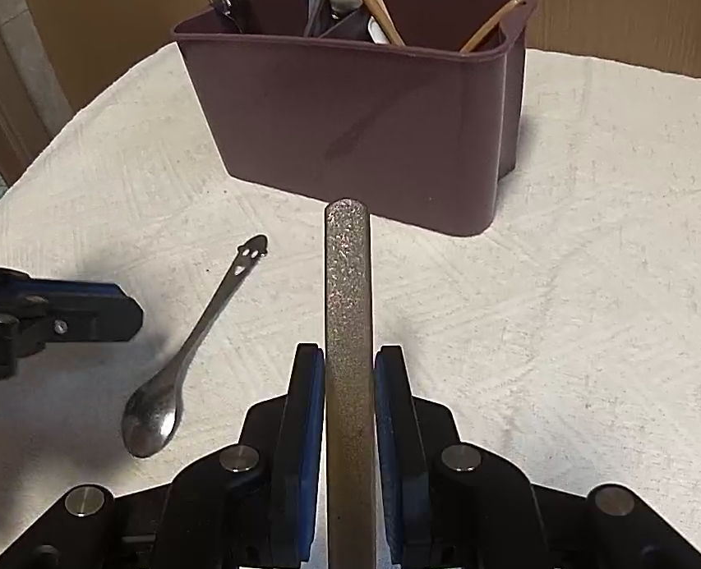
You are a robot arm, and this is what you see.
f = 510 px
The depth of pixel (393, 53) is 0.190 meters.
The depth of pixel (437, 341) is 0.220 meters.
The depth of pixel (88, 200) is 0.330 meters.
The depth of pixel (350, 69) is 0.206 meters.
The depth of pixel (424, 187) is 0.242 meters.
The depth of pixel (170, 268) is 0.273 meters.
